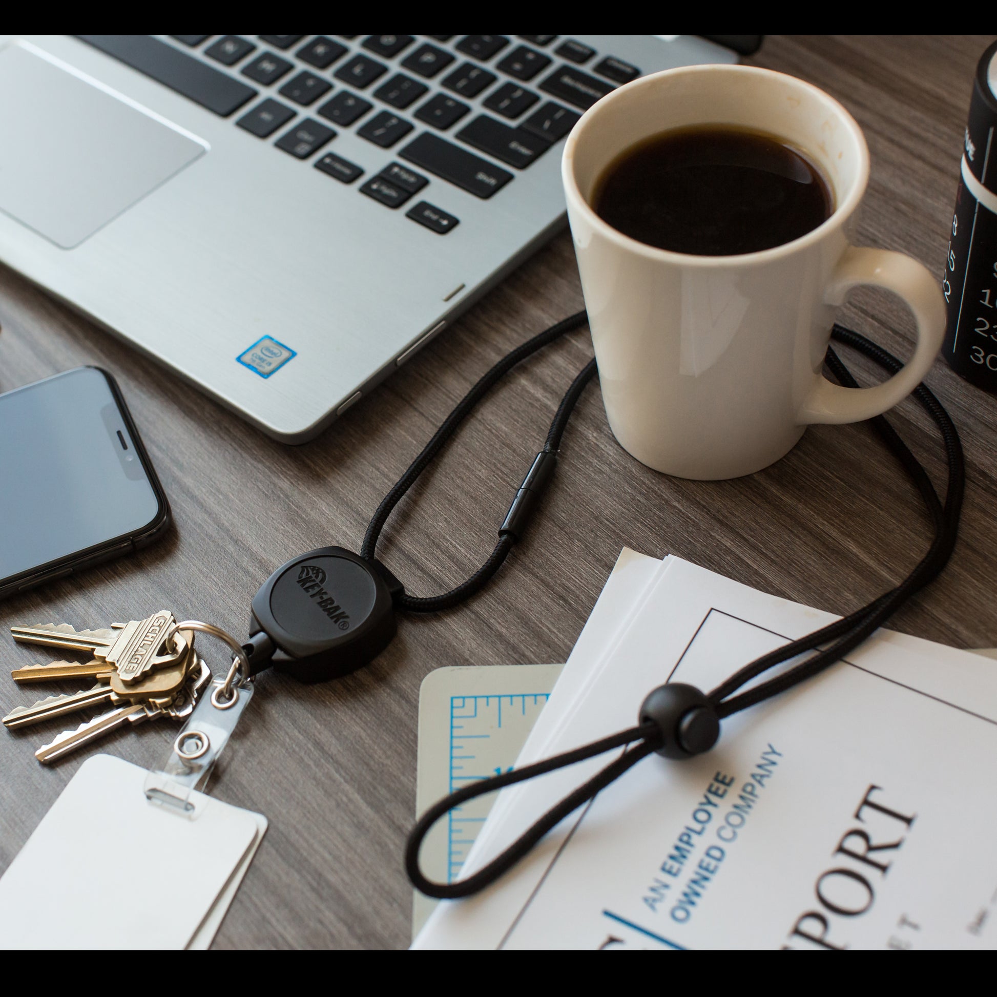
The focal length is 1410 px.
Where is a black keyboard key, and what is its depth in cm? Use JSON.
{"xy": [175, 71], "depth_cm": 55.3}
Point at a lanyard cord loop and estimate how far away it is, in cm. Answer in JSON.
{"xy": [677, 701], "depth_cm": 36.6}
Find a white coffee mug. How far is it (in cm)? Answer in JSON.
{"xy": [730, 311], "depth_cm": 36.8}
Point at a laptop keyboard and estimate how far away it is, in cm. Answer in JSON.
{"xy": [388, 99], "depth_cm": 52.5}
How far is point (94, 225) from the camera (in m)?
0.504
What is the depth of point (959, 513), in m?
0.412
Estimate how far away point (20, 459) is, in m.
0.443
